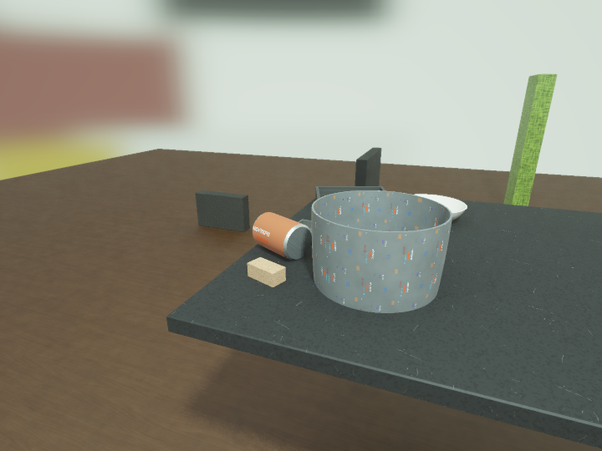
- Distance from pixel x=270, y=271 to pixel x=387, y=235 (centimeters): 21.7
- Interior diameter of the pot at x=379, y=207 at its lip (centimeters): 22.0
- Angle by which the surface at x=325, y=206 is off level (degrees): 89
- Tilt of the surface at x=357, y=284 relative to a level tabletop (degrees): 87
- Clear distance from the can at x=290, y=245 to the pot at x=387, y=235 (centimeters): 3.6
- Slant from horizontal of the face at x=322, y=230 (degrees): 89
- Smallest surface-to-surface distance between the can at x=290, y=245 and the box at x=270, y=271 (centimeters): 4.4
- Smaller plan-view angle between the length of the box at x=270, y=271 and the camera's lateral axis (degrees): 41
